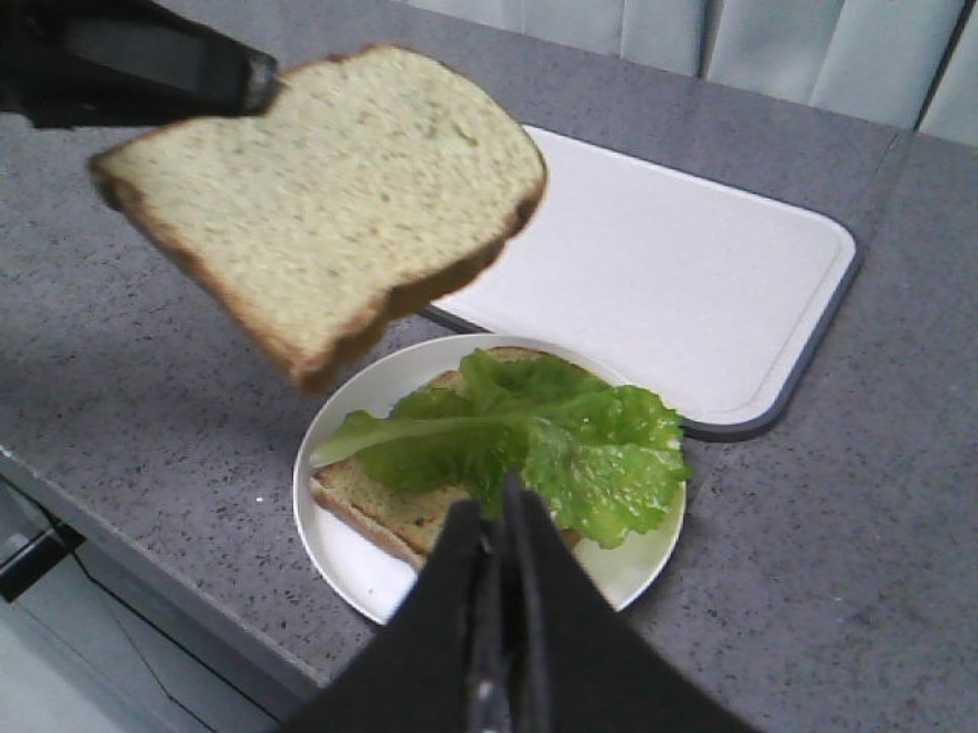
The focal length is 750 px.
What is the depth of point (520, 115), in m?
0.679
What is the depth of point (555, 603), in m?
0.082
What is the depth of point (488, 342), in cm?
42.4
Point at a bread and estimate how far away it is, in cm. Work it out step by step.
Pixel: (330, 213)
Edge pixels: (199, 280), (470, 81)
Size in the image = √((470 - 199)² + (280 - 81)²) = 336 px
Real size ≈ 12.5 cm
Depth = focal length · real size / size in the image = 750 · 12.5 / 336 = 27.9 cm
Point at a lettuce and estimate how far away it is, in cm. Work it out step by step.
Pixel: (592, 443)
Edge pixels: (398, 403), (684, 480)
Size in the image = √((684 - 398)² + (480 - 403)²) = 296 px
Real size ≈ 14.1 cm
Depth = focal length · real size / size in the image = 750 · 14.1 / 296 = 35.7 cm
